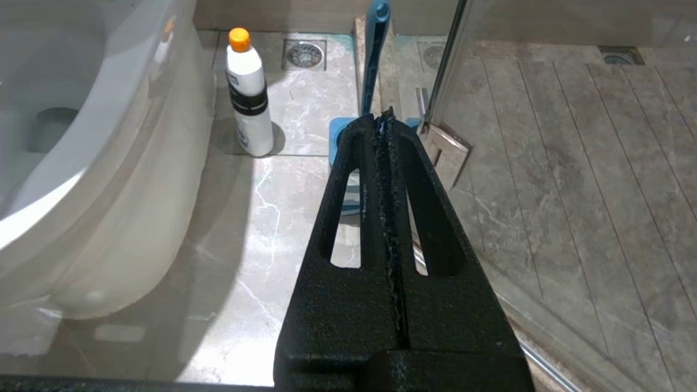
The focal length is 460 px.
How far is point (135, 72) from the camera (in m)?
0.469
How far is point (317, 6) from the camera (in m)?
1.054
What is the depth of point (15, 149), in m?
0.615
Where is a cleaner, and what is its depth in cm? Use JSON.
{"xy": [248, 96], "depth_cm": 76.8}
